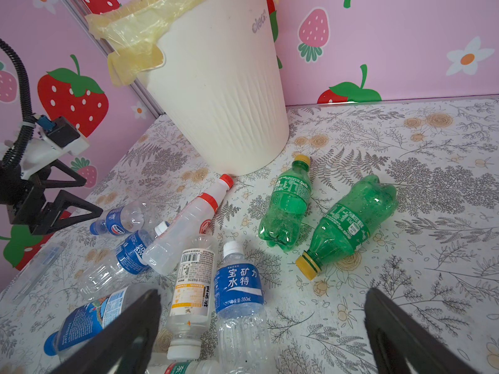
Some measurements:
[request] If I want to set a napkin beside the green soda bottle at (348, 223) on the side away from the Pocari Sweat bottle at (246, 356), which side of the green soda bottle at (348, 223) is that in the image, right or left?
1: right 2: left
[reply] 1
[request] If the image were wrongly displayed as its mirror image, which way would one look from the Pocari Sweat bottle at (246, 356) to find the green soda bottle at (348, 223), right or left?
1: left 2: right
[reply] 1
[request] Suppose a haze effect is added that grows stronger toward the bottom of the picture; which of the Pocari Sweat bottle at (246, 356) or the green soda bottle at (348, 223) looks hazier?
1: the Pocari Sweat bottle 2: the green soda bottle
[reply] 1
